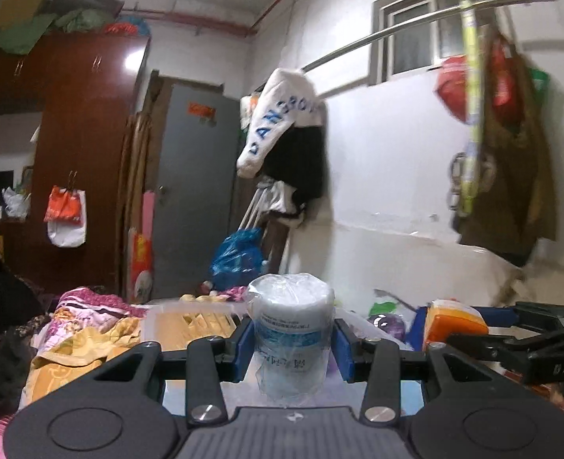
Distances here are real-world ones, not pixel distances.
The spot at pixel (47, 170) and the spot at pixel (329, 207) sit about 83.0in from each other.
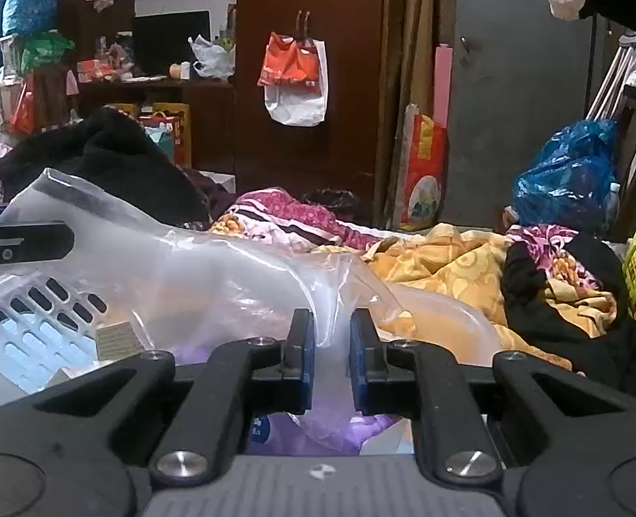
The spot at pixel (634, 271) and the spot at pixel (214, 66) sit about 91.7in from each other.
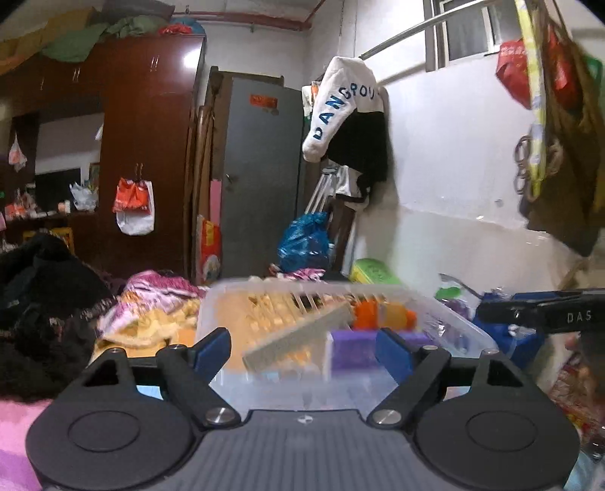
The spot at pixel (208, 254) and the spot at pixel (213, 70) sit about 75.4in from each other.
